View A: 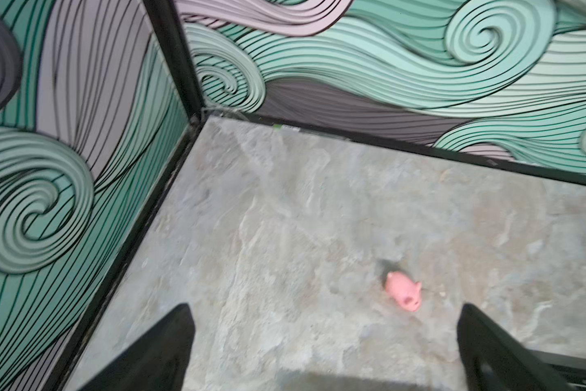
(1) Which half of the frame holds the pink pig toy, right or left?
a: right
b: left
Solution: a
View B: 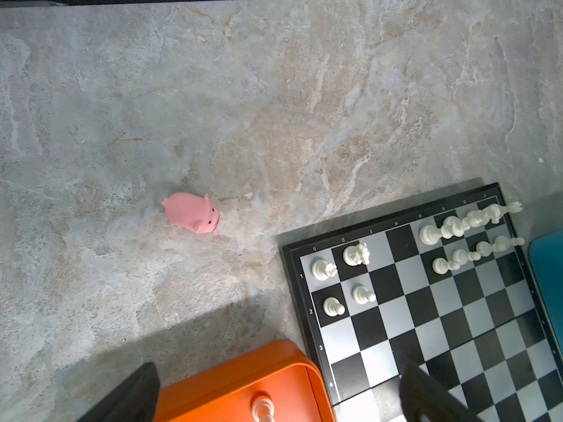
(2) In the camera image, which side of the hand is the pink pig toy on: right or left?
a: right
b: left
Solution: b
